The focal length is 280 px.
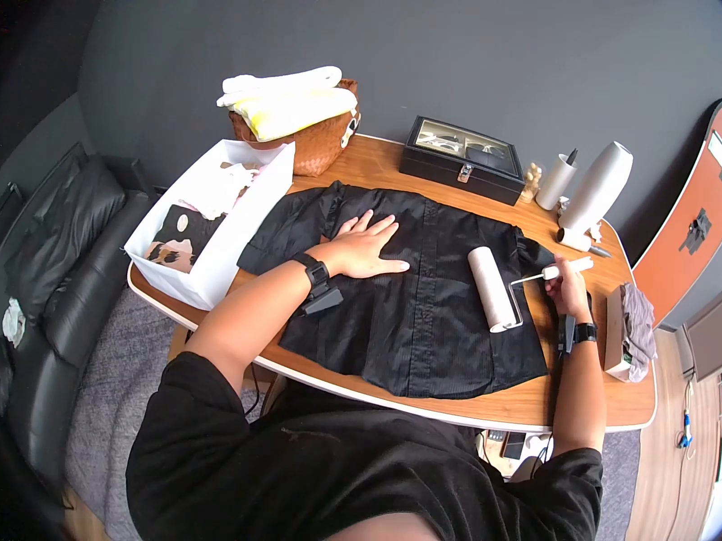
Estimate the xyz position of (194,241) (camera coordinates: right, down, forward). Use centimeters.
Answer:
(-31.3, -5.2, 44.8)

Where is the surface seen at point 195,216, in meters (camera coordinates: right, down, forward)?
(-0.325, -0.102, 0.463)

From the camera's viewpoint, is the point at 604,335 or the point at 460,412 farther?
the point at 604,335

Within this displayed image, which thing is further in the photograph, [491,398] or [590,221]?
[590,221]

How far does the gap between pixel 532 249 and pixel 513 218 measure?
111mm

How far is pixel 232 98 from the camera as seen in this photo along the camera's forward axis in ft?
1.46

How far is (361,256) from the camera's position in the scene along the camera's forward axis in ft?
1.54

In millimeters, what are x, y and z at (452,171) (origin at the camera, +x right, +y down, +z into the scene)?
(226, -251, 639)

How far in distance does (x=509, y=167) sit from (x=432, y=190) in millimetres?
260

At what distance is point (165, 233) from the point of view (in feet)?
1.42

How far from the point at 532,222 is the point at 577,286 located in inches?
10.46

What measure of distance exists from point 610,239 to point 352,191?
81.1 cm

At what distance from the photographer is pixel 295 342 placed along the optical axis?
1.368 feet

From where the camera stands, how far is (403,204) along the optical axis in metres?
0.59

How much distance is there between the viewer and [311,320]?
43.9 cm

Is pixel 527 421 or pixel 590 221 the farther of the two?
pixel 590 221

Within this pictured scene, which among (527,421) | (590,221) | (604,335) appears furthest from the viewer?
(590,221)

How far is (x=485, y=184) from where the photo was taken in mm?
649

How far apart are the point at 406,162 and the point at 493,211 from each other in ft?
0.83

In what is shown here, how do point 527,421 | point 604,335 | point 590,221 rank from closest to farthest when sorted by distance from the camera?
point 527,421, point 604,335, point 590,221

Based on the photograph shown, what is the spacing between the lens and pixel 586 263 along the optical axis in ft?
1.36

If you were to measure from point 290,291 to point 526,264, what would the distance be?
1.528ft

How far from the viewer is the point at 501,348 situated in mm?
420
